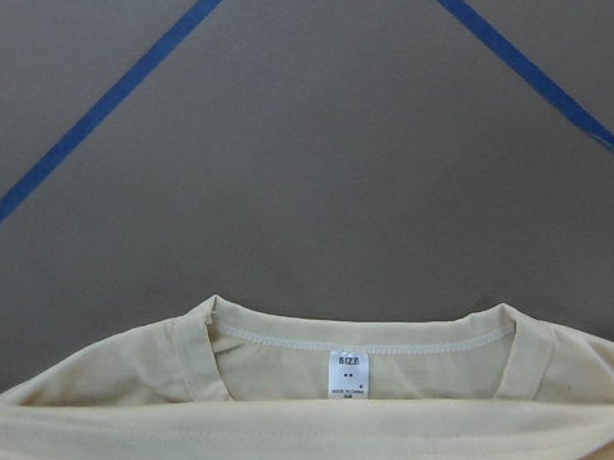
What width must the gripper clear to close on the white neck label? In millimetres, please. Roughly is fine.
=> approx. 20 mm
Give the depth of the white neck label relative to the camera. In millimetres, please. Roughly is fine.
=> approx. 305 mm
